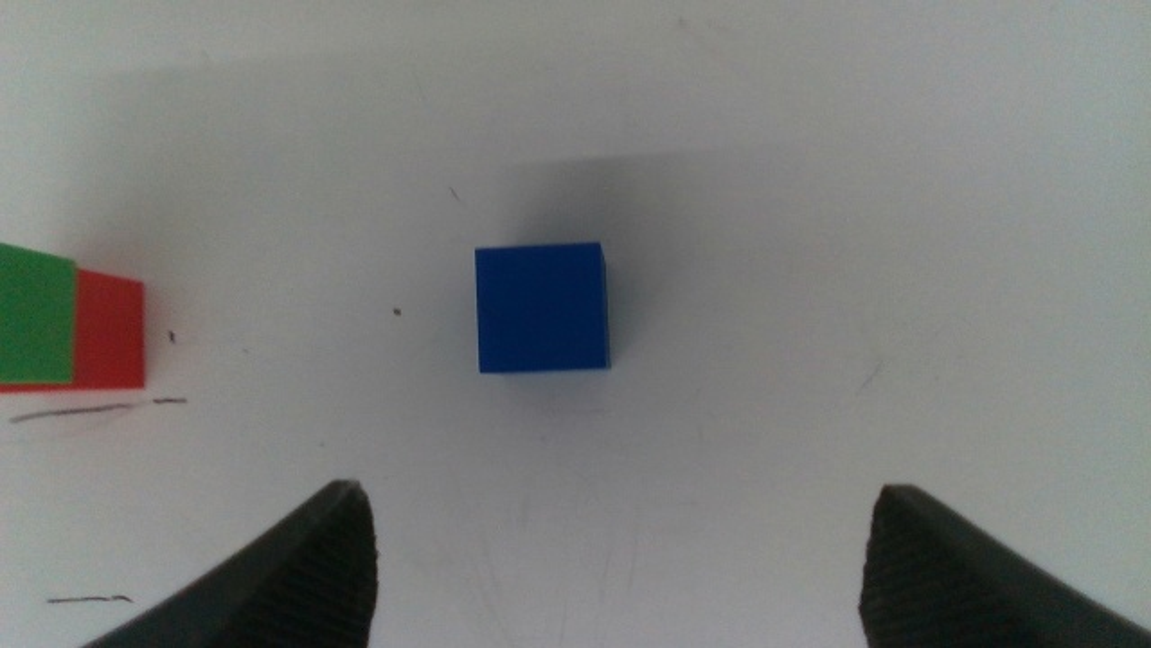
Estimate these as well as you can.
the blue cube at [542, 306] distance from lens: 31.1 centimeters.
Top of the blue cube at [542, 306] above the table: 5.3 centimeters.
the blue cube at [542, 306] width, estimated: 5.0 centimeters.
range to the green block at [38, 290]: 30.1 centimeters.
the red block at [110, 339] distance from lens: 34.6 centimeters.
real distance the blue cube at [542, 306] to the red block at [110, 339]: 18.8 centimeters.
